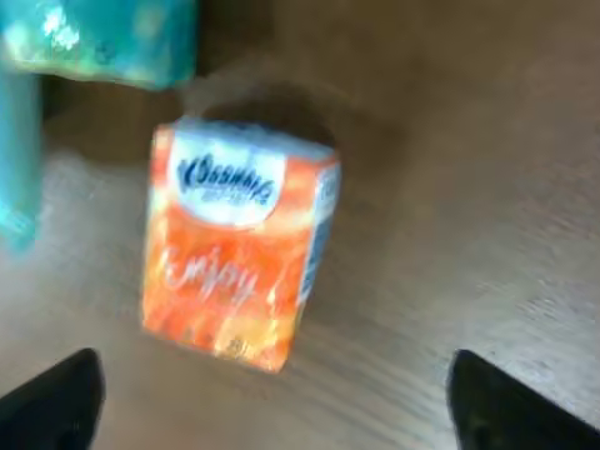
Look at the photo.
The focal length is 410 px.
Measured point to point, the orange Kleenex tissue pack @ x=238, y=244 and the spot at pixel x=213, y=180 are 0.8 inches apart.
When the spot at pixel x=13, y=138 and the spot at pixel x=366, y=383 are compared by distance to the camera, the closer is the spot at pixel x=13, y=138.
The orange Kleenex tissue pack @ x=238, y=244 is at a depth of 4.7 inches.
